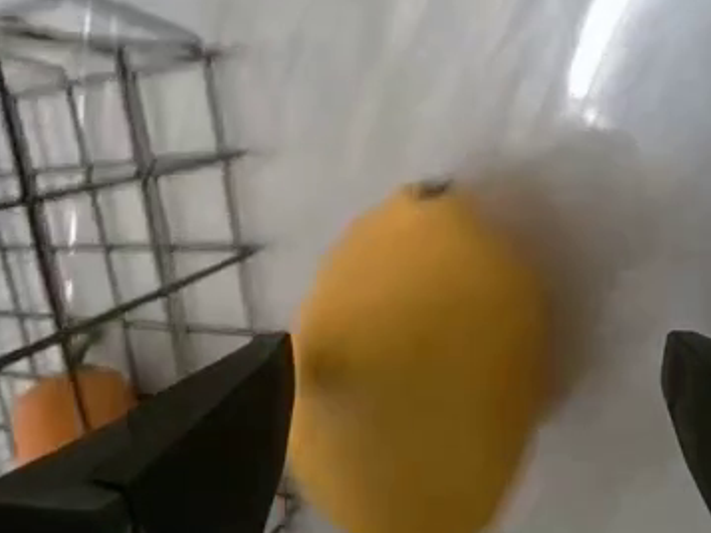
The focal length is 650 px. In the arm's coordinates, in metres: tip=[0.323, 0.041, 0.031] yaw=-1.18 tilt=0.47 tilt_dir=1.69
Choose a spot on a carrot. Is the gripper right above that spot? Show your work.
Carrot: at (64, 416)
Going straight down, the gripper lands at: (498, 346)
Error right in the image ~ -0.122 m
Error up in the image ~ -0.039 m
Image right, in the arm's axes = (cos(yaw), sin(yaw)) = (cos(-1.18), sin(-1.18)) = (0.381, -0.925)
Image up, in the arm's axes = (-sin(yaw), cos(yaw)) = (0.925, 0.381)
Move = error right * image right + error up * image up = -0.122 * (0.381, -0.925) + (-0.039) * (0.925, 0.381) = (-0.083, 0.098) m
Target = tip + move = (0.323, 0.041) + (-0.083, 0.098) = (0.240, 0.139) m
Distance to move = sqrt((-0.083)**2 + 0.098**2) = 0.128 m
Lined up (within 0.02 m)? 0.128 >= 0.02, so no
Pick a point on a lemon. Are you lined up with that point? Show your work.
Lemon: at (423, 366)
Going straight down, the gripper lands at: (498, 346)
Error right in the image ~ -0.011 m
Error up in the image ~ -0.004 m
Image right, in the arm's axes = (cos(yaw), sin(yaw)) = (cos(-1.18), sin(-1.18)) = (0.381, -0.925)
Image up, in the arm's axes = (-sin(yaw), cos(yaw)) = (0.925, 0.381)
Move = error right * image right + error up * image up = -0.011 * (0.381, -0.925) + (-0.004) * (0.925, 0.381) = (-0.008, 0.009) m
Target = tip + move = (0.323, 0.041) + (-0.008, 0.009) = (0.315, 0.050) m
Distance to move = sqrt((-0.008)**2 + 0.009**2) = 0.012 m
Lined up (within 0.02 m)? 0.012 < 0.02, so yes
